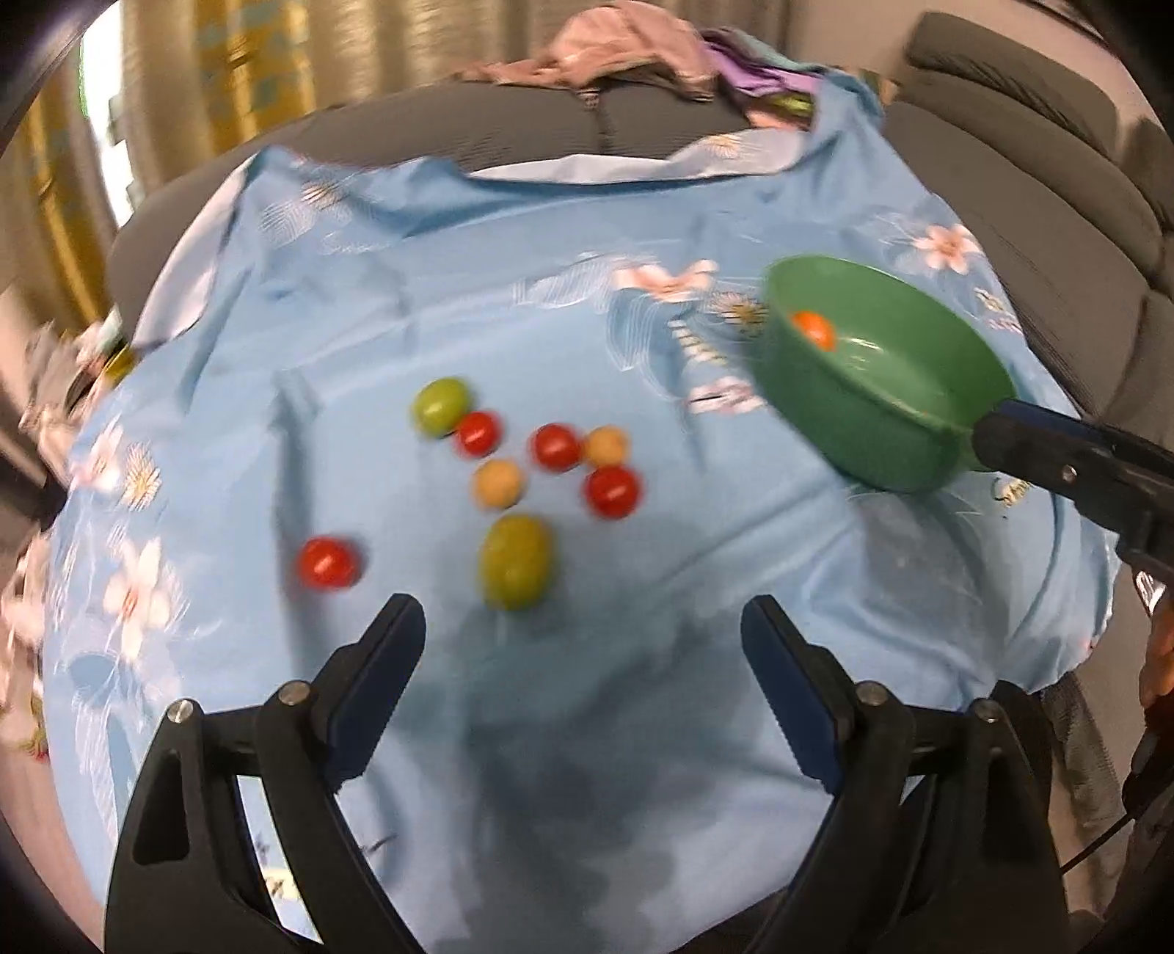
<question>Compare the depth of the green fruit seen at (519, 544) and the red tomato seen at (609, 488); which is closer to the camera? Return JSON.</question>
<answer>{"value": "green fruit"}</answer>
<question>Wider than 70 millimetres? I mean the red tomato seen at (609, 488). Return JSON.</question>
<answer>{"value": false}</answer>
<question>Estimate how far from the lens the bowl is. (in millimetres) A rough figure will do. Return JSON.</question>
<answer>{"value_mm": 183}</answer>
<question>Would you say the green fruit seen at (519, 544) is wider than 60 millimetres? Return JSON.</question>
<answer>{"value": false}</answer>
<question>Next, the distance between the red tomato seen at (609, 488) and the blue flowered cloth seen at (585, 776). (in millimetres) A rough figure will do. Return JSON.</question>
<answer>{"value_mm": 134}</answer>
